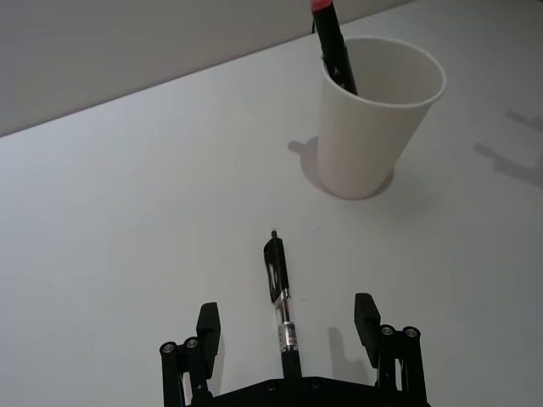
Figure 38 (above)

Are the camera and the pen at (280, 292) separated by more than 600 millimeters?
no
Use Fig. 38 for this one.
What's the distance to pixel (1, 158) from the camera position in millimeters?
312 millimeters
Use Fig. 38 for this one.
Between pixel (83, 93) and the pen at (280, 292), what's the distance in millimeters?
304 millimeters
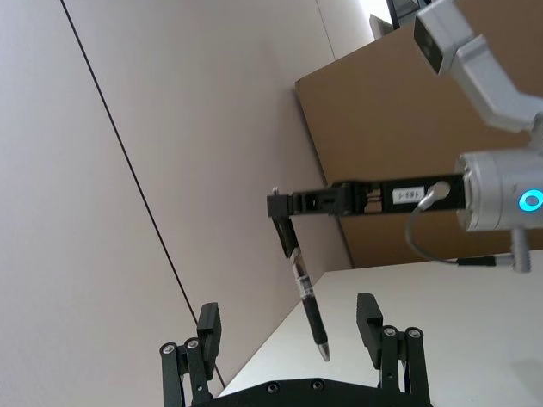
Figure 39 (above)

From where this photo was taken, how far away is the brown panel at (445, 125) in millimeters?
733 millimeters
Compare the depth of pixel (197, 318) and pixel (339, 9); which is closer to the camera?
pixel (197, 318)
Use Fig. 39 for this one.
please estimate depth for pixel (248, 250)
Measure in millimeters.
702 millimeters
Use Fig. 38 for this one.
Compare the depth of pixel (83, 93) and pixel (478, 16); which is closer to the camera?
pixel (83, 93)
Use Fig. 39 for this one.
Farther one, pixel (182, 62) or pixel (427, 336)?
pixel (182, 62)
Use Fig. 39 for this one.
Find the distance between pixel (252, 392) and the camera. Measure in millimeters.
120 millimeters
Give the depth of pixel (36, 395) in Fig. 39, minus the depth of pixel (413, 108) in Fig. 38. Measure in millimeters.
174 millimeters
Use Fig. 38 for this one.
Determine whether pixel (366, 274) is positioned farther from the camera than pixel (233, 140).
no
